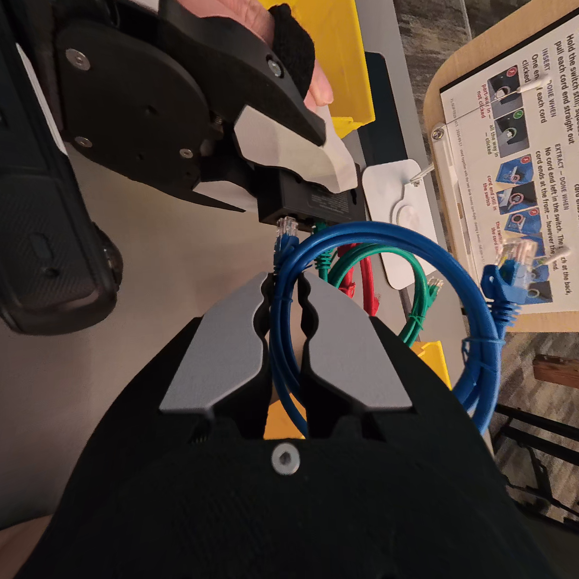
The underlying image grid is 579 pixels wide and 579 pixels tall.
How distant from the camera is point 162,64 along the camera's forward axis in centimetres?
7.7

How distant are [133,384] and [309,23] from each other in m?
0.462

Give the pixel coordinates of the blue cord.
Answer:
(391, 233)

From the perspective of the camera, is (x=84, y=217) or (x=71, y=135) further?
(x=71, y=135)

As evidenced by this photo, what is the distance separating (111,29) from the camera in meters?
0.070

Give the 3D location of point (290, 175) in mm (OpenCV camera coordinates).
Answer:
(1, -65, 137)

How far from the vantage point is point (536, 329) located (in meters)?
0.302

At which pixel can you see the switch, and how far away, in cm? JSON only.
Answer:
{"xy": [316, 204], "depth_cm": 14.8}

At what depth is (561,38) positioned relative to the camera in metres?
0.225

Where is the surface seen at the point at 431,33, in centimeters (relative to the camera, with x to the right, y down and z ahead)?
(101.0, -182.2, 172.6)

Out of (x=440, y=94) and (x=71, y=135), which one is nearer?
(x=71, y=135)

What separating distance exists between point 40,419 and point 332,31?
53.2 centimetres

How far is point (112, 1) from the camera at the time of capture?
0.230 ft

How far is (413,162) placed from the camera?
0.477m

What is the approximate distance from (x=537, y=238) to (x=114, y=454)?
0.401 meters

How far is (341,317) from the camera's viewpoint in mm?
95

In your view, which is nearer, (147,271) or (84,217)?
(84,217)

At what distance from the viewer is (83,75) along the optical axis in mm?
79

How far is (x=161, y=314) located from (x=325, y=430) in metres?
0.242
